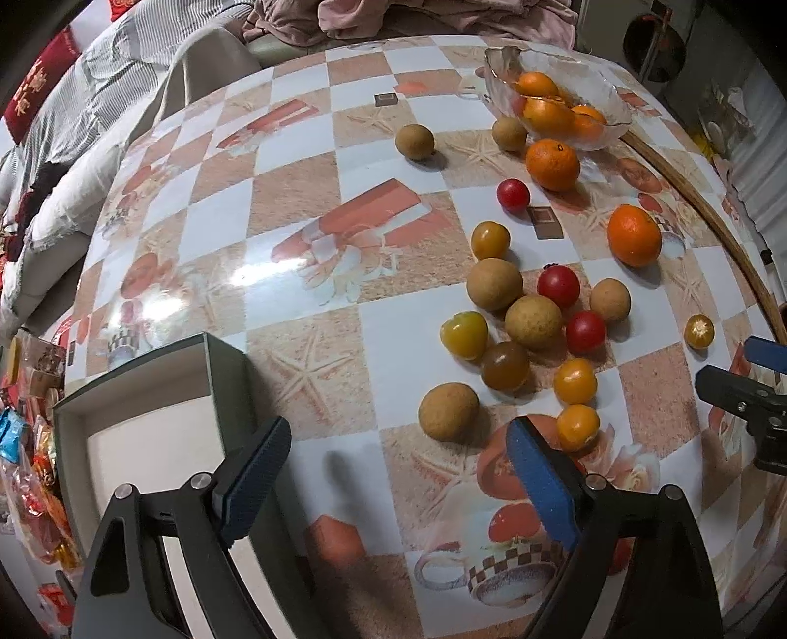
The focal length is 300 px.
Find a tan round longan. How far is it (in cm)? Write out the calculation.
Position in the image: (449, 412)
Edges: (440, 442), (457, 382)
Size in the image = √((457 - 440)² + (442 - 382)²) = 62 px
Physical size ≈ 2.6 cm
Depth = focal length · physical size / size in the image = 300 · 2.6 / 62 = 12.6 cm
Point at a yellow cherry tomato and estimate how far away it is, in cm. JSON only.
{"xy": [578, 426], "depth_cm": 11.1}
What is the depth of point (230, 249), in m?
0.17
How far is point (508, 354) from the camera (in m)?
0.12
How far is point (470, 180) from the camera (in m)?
0.17
